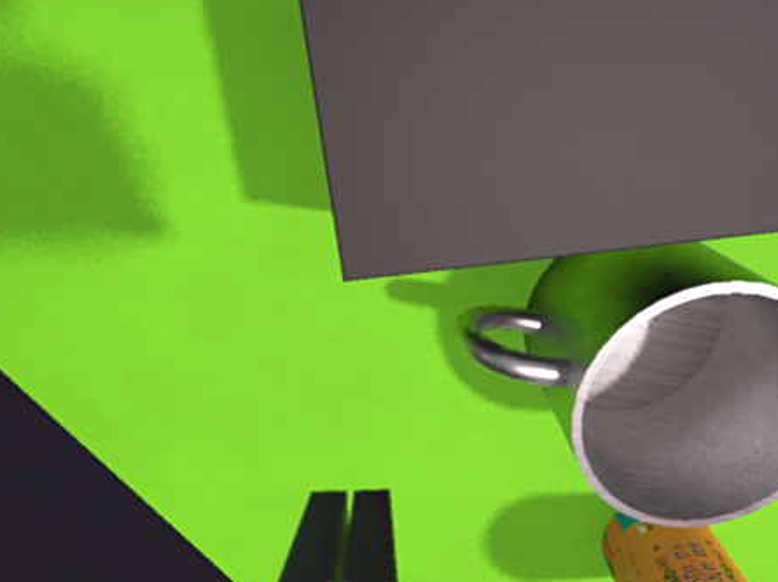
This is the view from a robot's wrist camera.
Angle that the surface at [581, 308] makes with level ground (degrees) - 90°
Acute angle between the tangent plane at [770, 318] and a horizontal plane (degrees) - 90°
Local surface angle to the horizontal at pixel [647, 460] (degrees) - 90°
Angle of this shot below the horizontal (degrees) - 72°
